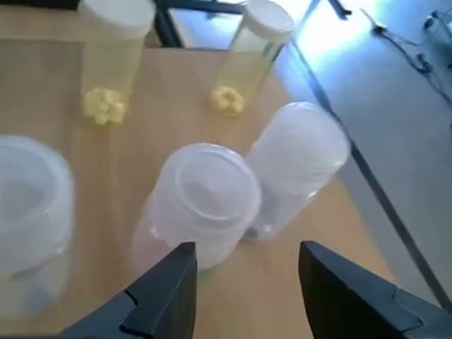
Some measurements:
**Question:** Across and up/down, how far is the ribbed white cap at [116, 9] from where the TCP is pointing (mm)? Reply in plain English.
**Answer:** Lining up the fingers on the ribbed white cap at [116, 9] means moving them 49 mm left and 70 mm up.

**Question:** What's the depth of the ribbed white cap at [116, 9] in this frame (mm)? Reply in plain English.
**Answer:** The distance between the lens and the ribbed white cap at [116, 9] is 141 mm.

